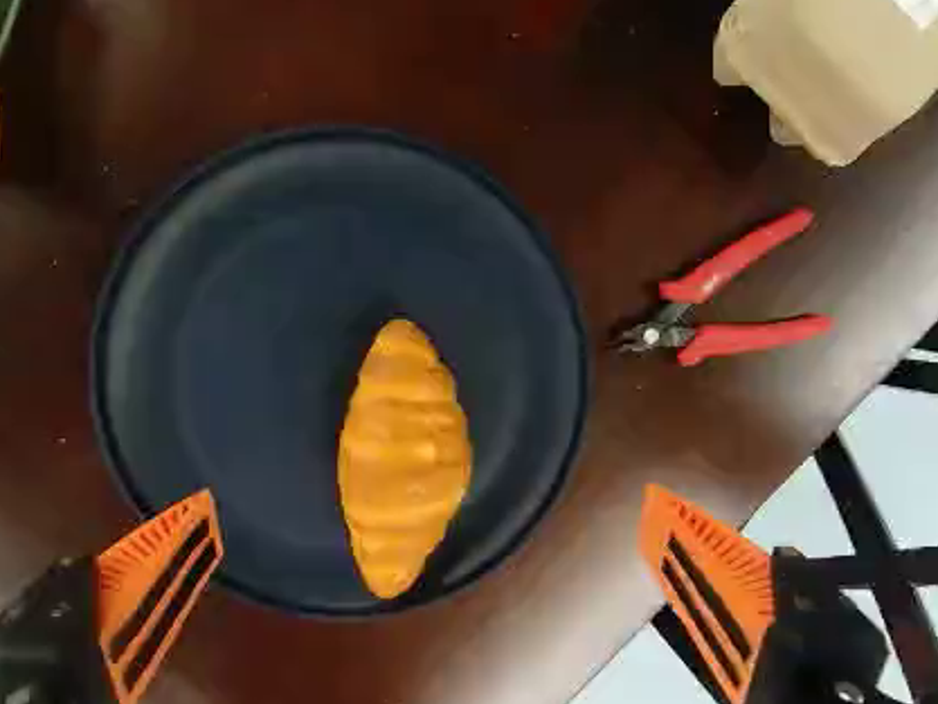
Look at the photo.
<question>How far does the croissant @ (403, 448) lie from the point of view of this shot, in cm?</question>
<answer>25.8</answer>
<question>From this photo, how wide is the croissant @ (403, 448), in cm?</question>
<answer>6.7</answer>
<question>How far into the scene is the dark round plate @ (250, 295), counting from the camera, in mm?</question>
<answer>289</answer>
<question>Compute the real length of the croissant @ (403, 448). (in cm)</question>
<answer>14.2</answer>
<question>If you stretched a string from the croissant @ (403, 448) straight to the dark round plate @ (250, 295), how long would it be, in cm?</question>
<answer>12.0</answer>
